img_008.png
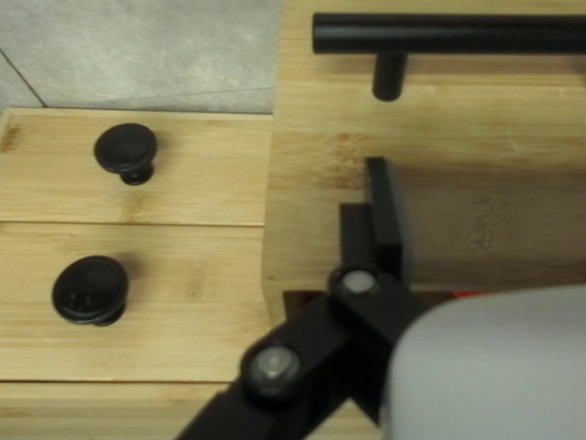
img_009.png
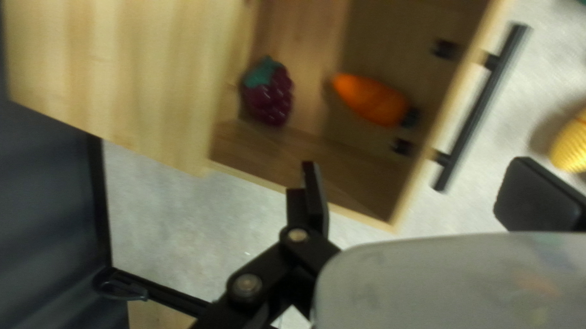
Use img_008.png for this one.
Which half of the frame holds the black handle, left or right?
left
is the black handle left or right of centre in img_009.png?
right
